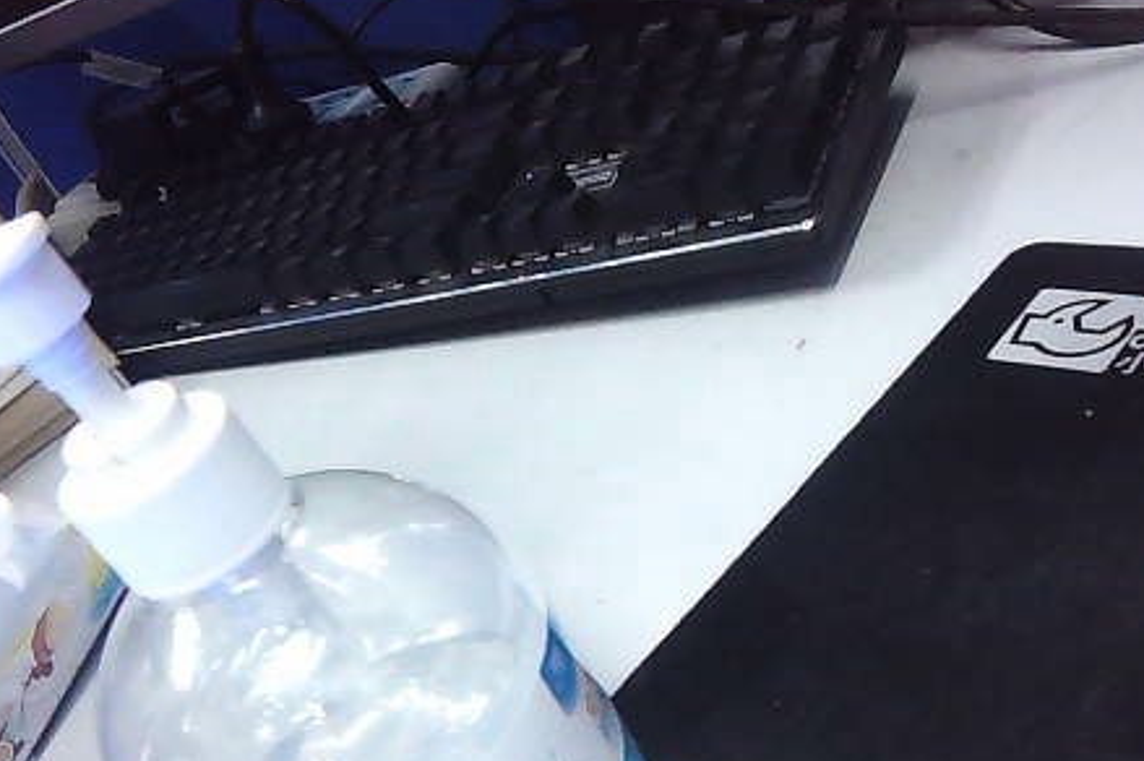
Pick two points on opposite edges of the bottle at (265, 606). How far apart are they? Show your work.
Real size ≈ 6.9 cm
Endpoints: (99, 724), (429, 491)
Apparent size = √((429 − 99)² + (724 − 491)²) = 404 px
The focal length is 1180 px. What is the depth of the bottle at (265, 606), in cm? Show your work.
Depth = focal length × real size ÷ apparent size = 1180 × 6.9 ÷ 404 = 20.2 cm
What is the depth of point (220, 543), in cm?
18.4
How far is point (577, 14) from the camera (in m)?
0.553
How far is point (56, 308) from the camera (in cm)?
16.5
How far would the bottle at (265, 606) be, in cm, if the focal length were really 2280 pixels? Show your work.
Depth = focal length × real size ÷ apparent size = 2280 × 6.9 ÷ 404 = 38.9 cm
